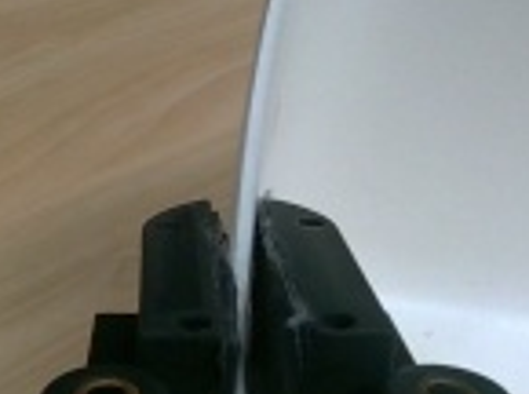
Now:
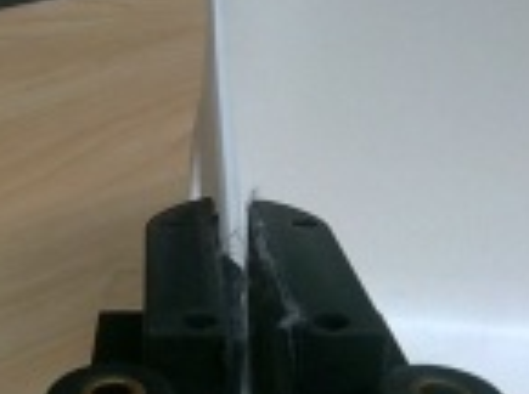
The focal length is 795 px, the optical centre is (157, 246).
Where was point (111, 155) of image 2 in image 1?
[97, 137]
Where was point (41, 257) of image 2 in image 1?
[42, 251]
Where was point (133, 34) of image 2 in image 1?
[100, 5]
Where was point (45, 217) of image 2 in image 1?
[39, 208]
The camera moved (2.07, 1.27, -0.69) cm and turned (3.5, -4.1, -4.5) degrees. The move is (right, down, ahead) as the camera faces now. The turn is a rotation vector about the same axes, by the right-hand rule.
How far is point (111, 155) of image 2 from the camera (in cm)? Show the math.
In image 1: (97, 137)
Lens distortion: small
With the camera's turn undone = (97, 137) rotated by (-3.5, 4.1, 4.5) degrees = (161, 184)
Shift in x = 161 - 111 = 50 px
Pixels from centre = 161 - 157 = 4 px
Depth = (focal length * move right - pixels from centre * move ahead) / shift = (795 * 2.07 - 4 * (-0.69)) / 50 = (1645.65 - (-2.76)) / 50 = 1648.41 / 50 = 33.0 cm
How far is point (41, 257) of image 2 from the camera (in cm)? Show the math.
In image 1: (42, 251)
Lens distortion: small
With the camera's turn undone = (42, 251) rotated by (-3.5, 4.1, 4.5) degrees = (97, 293)
Shift in x = 97 - 41 = 56 px
Pixels from centre = 97 - 157 = -60 px
Depth = (focal length * move right - pixels from centre * move ahead) / shift = (795 * 2.07 - (-60) * (-0.69)) / 56 = (1645.65 - 41.4) / 56 = 1604.25 / 56 = 28.6 cm
